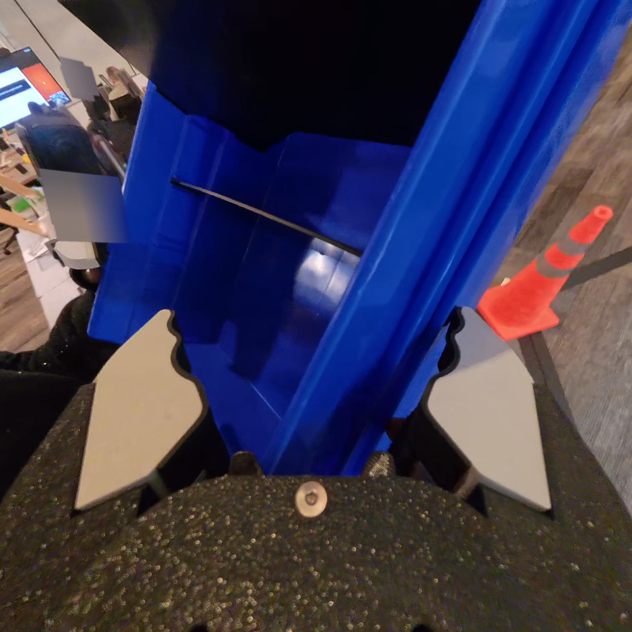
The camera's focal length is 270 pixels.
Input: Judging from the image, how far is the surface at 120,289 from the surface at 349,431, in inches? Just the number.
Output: 8.3
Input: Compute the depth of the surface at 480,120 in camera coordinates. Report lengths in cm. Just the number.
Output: 7.7
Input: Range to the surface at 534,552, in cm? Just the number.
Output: 4.6
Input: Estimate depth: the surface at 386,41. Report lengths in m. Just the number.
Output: 0.109
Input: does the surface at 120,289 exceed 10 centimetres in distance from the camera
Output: Yep.
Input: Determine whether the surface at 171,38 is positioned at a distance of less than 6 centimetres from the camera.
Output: Nope.
